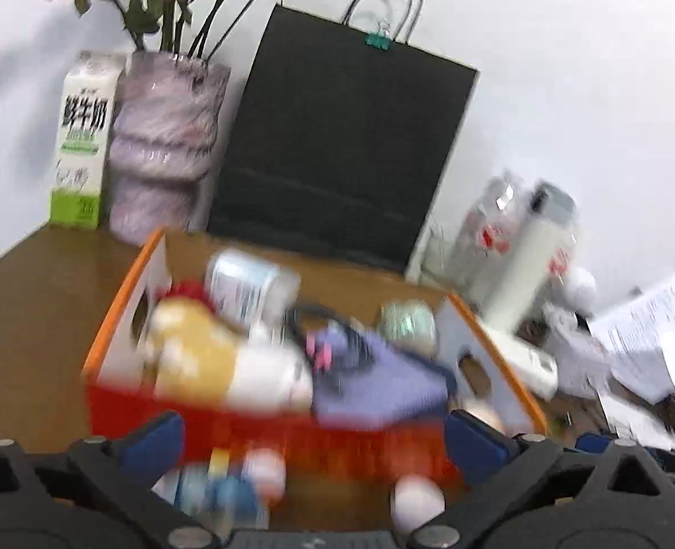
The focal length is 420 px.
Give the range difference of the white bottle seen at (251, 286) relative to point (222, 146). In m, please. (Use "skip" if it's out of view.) That's about -0.137 metres.
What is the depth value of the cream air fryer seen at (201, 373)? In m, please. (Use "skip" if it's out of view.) skip
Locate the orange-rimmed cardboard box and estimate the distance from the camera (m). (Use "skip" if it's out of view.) (124, 294), 0.262 metres
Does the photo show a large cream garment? No.
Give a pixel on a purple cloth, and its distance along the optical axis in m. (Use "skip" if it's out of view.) (375, 390), 0.328 metres
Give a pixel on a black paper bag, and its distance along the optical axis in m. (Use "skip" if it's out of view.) (336, 147), 0.467 metres
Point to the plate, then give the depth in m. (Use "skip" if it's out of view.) skip
